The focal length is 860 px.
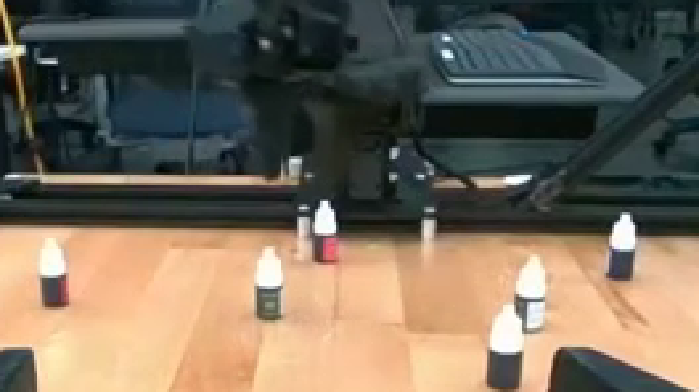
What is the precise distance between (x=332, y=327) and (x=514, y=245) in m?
0.227

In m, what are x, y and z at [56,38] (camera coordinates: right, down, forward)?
(-0.374, -0.202, 1.063)

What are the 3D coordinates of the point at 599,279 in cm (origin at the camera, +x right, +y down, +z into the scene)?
(18.2, 6.3, 66.4)

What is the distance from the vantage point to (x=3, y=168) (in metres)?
1.995

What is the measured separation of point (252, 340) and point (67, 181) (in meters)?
0.398

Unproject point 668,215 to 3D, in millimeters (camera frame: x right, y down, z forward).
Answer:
(266, 18, 772)

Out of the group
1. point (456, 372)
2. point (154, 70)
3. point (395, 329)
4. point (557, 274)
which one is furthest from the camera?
point (154, 70)

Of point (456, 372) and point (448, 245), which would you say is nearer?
point (456, 372)

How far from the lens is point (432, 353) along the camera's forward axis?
538mm

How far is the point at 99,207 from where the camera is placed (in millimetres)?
780

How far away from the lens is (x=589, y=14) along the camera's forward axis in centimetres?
234.9

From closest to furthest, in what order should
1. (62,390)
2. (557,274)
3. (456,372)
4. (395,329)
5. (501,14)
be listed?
(62,390) < (456,372) < (395,329) < (557,274) < (501,14)

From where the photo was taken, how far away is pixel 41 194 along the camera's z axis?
80.9cm

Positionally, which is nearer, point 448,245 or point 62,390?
point 62,390

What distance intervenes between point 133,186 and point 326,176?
205mm

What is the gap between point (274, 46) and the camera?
1.672 ft

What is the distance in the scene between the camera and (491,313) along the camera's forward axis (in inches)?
23.58

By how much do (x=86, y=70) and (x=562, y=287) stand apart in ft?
2.312

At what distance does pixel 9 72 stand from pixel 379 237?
160.2 centimetres

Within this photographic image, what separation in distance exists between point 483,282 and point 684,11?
1972 millimetres

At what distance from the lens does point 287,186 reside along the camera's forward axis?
81.5 cm

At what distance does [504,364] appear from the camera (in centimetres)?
50.1

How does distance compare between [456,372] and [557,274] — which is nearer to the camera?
[456,372]
